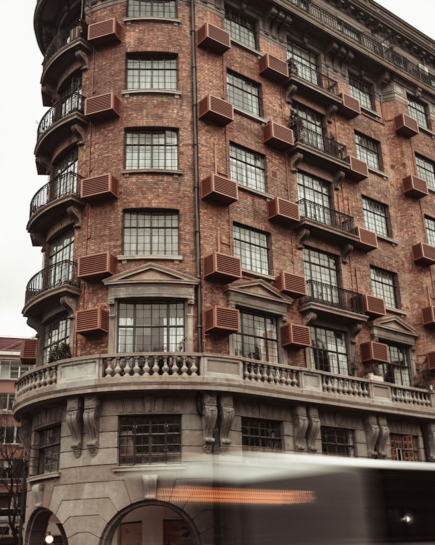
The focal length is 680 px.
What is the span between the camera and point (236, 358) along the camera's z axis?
23.7m

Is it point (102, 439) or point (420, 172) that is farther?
point (420, 172)

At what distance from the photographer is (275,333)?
26929mm

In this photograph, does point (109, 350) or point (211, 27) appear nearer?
point (109, 350)

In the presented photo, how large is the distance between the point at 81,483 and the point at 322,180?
17205mm

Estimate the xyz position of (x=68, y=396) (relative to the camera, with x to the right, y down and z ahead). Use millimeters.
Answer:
(-4974, 4122, 23017)

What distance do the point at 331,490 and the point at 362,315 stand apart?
820 inches

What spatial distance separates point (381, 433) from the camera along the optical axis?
27501 mm

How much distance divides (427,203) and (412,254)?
3834mm

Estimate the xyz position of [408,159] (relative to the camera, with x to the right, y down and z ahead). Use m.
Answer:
(10.25, -6.07, 36.16)

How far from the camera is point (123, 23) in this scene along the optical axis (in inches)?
1134

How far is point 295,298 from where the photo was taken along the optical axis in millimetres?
27963

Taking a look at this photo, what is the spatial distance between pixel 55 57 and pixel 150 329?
44.2 ft

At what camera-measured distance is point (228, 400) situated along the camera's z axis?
2322 cm

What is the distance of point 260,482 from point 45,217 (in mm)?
20250

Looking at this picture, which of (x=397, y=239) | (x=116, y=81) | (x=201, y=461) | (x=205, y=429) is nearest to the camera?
(x=201, y=461)

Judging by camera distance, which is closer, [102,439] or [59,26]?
[102,439]

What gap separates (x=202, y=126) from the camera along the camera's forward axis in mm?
27651

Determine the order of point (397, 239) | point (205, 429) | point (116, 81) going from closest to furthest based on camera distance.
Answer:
point (205, 429)
point (116, 81)
point (397, 239)

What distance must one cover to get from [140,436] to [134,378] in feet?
6.75

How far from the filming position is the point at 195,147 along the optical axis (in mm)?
27133

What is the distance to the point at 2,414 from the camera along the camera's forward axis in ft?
188

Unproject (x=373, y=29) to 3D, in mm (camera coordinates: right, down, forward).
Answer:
(8763, -13672, 37782)
